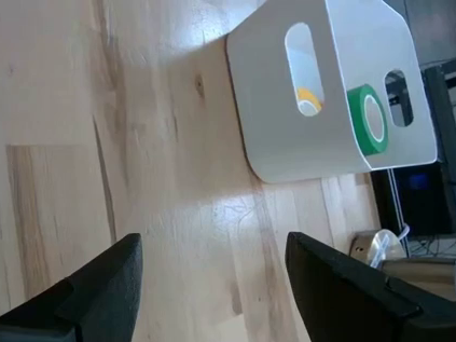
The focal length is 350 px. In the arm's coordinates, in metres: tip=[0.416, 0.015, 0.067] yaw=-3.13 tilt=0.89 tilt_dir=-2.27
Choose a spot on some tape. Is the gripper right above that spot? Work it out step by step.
Tape: at (368, 114)
Going straight down, the gripper lands at: (104, 267)
Offset right in the picture ≈ 0.217 m
Offset up in the picture ≈ 0.137 m
Picture right, in the arm's axes = (cos(yaw), sin(yaw)) = (cos(-3.13), sin(-3.13)) = (-1.000, -0.012)
Picture up, in the arm's axes = (-sin(yaw), cos(yaw)) = (0.012, -1.000)
Move = offset right × picture right + offset up × picture up = 0.217 × (-1.000, -0.012) + 0.137 × (0.012, -1.000) = (-0.215, -0.140) m
Goal = tip + move = (0.416, 0.015) + (-0.215, -0.140) = (0.201, -0.125) m
Length of the move = √((-0.215)² + (-0.140)²) = 0.257 m
Lined up (within 0.02 m)? 0.257 ≥ 0.02, so no
